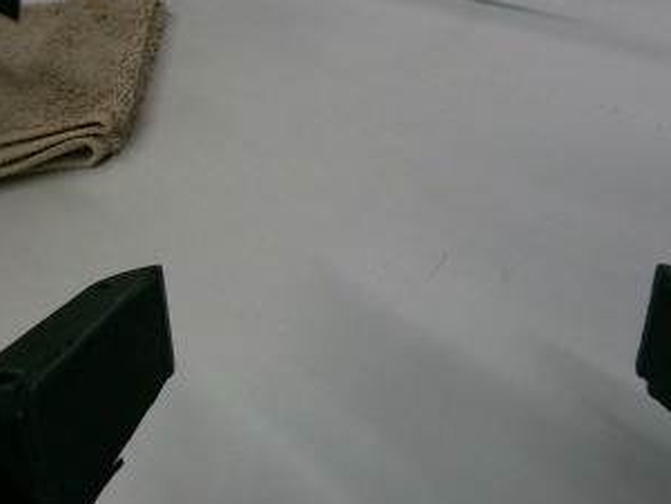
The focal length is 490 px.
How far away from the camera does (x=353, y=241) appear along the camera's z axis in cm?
15.7

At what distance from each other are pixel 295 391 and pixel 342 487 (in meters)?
0.028

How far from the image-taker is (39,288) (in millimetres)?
179

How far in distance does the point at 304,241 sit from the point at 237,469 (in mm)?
71

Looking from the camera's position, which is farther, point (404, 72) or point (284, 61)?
point (284, 61)

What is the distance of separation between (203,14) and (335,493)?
24.9cm

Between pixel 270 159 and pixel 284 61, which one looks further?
pixel 284 61

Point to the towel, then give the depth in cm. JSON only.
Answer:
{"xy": [18, 92], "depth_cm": 22.9}

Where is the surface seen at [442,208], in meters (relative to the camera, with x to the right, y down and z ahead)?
(0.035, -0.014, 0.156)

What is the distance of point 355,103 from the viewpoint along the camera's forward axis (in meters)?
0.194

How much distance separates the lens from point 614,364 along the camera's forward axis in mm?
117

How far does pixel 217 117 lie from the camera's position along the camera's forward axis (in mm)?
210

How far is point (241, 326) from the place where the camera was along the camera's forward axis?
0.490 ft

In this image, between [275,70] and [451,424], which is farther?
[275,70]

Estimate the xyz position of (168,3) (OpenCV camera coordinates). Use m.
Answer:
(-0.096, -0.144, 0.281)

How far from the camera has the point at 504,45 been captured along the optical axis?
19.2 cm

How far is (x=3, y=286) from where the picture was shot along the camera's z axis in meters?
0.183
